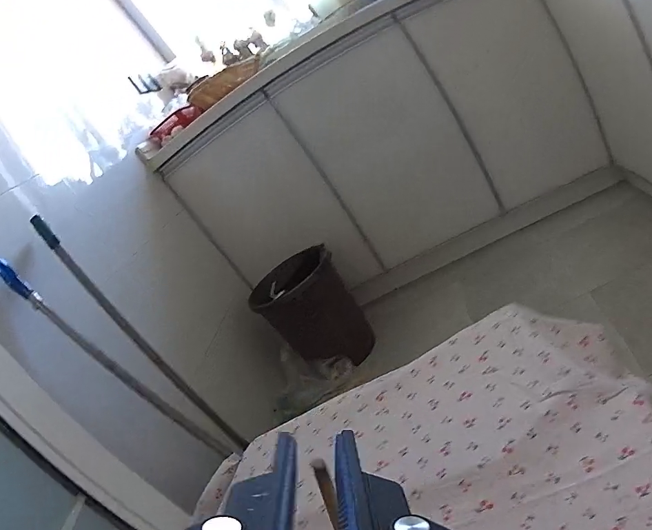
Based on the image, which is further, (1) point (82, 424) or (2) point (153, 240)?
(2) point (153, 240)

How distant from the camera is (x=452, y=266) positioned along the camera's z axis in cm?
128.0

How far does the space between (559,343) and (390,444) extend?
0.831 ft

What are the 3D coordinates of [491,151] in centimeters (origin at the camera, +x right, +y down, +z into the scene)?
(45.5, -33.2, 110.0)

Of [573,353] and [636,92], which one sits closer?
[573,353]

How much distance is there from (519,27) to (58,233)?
3.995ft

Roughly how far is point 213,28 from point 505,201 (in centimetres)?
135.6

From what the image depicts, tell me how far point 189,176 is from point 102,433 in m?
0.810

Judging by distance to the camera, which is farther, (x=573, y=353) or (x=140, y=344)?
(x=140, y=344)

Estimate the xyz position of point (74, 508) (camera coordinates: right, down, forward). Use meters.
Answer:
(-0.333, 0.303, 0.414)

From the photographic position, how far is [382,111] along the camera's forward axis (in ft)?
3.551

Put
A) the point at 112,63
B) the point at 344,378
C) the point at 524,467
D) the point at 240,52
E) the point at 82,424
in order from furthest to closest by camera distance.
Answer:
the point at 240,52, the point at 112,63, the point at 344,378, the point at 82,424, the point at 524,467

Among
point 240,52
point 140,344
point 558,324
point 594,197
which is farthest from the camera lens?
point 240,52

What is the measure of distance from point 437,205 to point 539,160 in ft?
1.110

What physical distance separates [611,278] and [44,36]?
5.605ft

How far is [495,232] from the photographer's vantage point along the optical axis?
1212 millimetres

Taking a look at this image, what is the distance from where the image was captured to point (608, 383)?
14.53 inches

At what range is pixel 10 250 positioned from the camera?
2.055 feet

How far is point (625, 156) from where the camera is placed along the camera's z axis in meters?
0.952

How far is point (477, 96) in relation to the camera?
103.7 centimetres

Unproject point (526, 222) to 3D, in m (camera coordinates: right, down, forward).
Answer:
(0.601, -0.149, 1.186)

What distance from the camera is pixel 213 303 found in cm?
114.1

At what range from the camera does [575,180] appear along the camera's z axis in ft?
3.628
